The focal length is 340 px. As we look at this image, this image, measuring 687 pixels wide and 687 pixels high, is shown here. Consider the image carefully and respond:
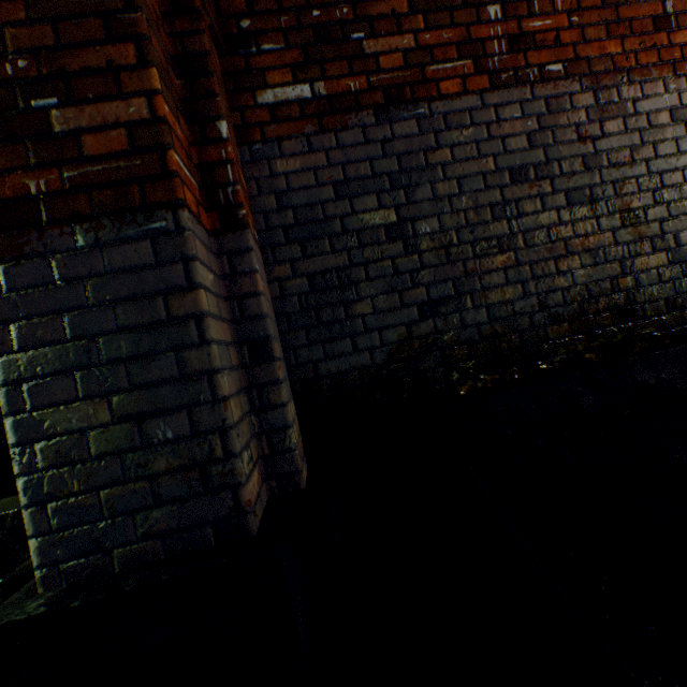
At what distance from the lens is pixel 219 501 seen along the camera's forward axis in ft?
3.59

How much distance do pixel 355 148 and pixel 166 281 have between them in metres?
1.33

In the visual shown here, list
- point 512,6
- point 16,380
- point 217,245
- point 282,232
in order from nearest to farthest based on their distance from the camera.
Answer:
point 16,380, point 217,245, point 282,232, point 512,6

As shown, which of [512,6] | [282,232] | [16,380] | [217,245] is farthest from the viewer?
[512,6]

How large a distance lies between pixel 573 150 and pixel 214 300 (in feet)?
7.23

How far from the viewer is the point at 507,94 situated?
6.48 feet

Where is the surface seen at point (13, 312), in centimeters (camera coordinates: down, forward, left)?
(-9, 106, 102)

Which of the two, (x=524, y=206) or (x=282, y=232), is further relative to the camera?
(x=524, y=206)

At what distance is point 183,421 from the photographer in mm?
1094

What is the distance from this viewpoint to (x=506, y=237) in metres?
1.96

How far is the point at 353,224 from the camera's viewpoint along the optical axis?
188 cm

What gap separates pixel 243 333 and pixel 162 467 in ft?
1.84

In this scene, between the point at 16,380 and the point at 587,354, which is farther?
the point at 587,354

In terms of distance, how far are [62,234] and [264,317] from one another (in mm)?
692

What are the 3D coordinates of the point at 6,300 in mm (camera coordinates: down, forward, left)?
(-134, 1061, 1039)

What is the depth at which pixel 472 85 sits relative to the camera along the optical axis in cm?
195

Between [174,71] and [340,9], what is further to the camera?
[340,9]

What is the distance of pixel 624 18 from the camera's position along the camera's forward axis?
2.04 m

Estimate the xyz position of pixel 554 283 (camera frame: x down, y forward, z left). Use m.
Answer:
(-0.34, 1.98, -1.22)

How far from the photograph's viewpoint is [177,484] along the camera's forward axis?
1084 mm

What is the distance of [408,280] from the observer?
6.23 ft

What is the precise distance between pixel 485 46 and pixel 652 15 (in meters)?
1.09

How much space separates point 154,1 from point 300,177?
839mm
